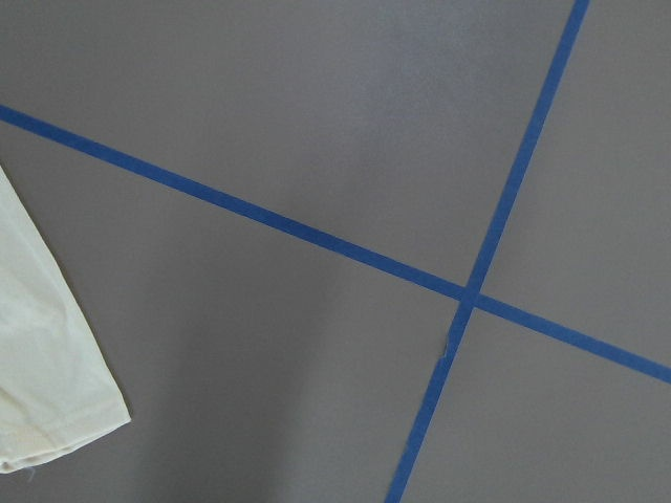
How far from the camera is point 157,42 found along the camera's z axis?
1.102 feet

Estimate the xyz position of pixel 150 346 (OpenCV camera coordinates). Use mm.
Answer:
(-125, 65, 324)

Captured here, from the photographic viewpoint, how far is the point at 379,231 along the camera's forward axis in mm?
331

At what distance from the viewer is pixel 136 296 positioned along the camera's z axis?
32.6 centimetres

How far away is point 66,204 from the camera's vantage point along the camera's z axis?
32.9 cm

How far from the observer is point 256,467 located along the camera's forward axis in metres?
0.320

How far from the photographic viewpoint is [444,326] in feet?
1.075

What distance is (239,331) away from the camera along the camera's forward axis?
32.5 cm

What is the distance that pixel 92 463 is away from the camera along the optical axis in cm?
31.9

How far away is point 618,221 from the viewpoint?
0.334 meters

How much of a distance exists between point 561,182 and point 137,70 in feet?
0.992

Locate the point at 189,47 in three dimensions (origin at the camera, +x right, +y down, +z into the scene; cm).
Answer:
(-10.2, -14.0, 33.6)

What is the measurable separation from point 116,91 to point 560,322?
34.2 cm

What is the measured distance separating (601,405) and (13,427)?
391mm

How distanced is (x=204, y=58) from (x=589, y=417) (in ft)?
1.179

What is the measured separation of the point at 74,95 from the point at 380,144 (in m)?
0.212

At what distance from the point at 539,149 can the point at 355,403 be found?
0.215 metres

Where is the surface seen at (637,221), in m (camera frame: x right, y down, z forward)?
(0.208, -0.020, 0.334)
